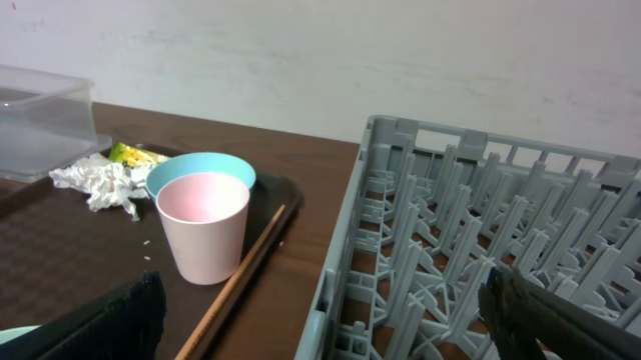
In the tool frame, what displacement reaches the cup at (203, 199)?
left by 10.8 centimeters, down by 7.3 centimeters, forward by 19.6 centimeters

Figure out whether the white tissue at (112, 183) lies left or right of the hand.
left

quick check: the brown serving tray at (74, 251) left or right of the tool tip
left

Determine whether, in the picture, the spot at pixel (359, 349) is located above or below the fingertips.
below

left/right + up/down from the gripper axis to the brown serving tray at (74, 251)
left by 23.8 centimeters, down by 12.4 centimeters

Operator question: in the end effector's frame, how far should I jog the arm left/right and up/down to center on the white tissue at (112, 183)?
left by 23.7 centimeters, down by 8.8 centimeters

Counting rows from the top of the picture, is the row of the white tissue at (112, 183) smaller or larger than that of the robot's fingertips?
smaller

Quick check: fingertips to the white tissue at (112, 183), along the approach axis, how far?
26.1 centimeters

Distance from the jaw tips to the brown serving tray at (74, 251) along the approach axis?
18.2 centimeters

